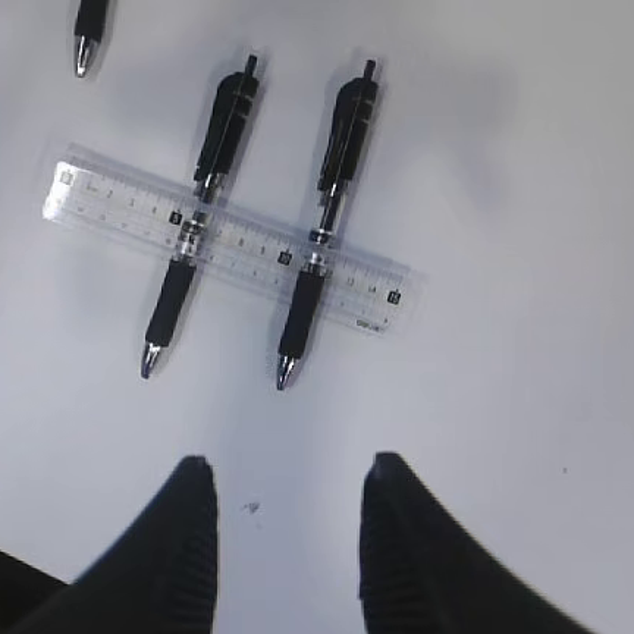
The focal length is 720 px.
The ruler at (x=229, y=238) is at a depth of 31.2 cm.
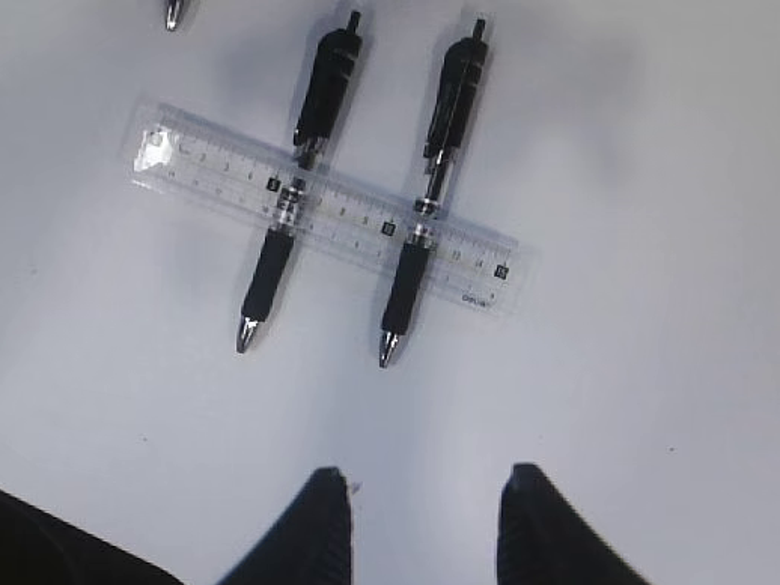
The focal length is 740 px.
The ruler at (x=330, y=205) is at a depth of 30.5 cm.
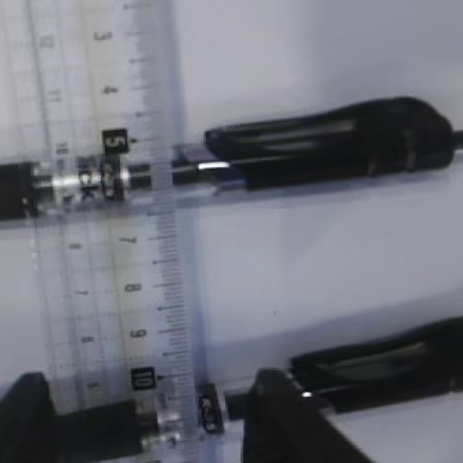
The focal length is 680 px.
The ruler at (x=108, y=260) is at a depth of 14.0 cm.
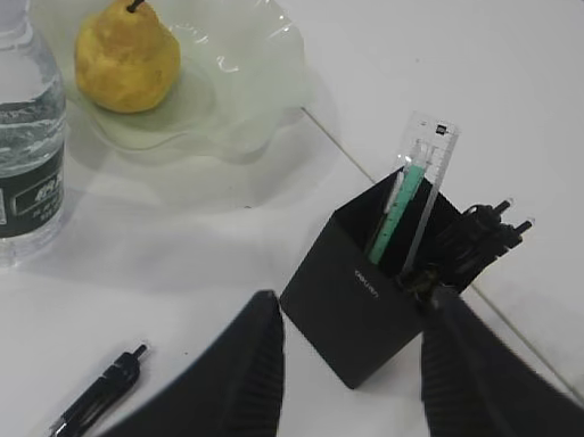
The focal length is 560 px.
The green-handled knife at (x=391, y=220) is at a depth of 33.5 cm.
